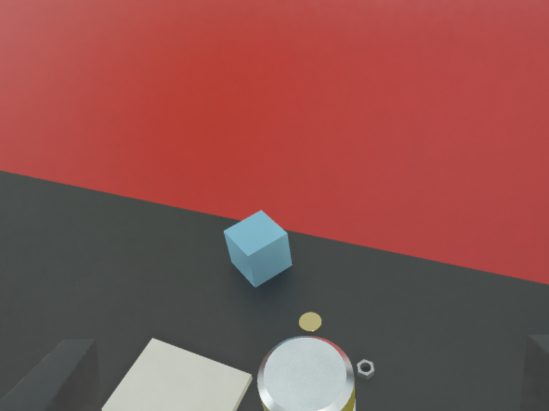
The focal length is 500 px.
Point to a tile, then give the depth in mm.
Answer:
(176,390), 413 mm

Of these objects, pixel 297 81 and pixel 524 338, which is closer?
pixel 524 338

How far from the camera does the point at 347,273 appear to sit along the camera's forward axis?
1.622 ft

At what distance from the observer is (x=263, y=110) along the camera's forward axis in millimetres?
2102

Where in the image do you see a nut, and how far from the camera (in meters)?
[367,365], 0.413 meters

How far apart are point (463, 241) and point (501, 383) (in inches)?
42.31

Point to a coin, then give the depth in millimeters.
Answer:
(310, 322), 453 millimeters

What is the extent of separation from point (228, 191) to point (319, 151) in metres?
0.372

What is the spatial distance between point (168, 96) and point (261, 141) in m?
0.653

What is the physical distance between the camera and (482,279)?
0.468 meters

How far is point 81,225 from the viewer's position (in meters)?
0.603

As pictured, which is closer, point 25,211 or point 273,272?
point 273,272

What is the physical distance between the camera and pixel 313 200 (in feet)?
5.309

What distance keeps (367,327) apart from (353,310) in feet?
0.074

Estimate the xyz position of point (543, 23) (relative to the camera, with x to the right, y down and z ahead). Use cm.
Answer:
(129.6, -87.6, 239.6)

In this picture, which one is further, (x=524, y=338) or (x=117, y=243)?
(x=117, y=243)

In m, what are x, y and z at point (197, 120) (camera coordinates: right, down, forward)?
(-0.330, -0.366, 2.113)

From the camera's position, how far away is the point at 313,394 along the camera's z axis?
26.0cm

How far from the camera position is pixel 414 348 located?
42.3cm

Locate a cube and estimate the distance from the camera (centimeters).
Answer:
(258, 248), 47.1 centimeters

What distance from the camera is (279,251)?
48.9 centimetres
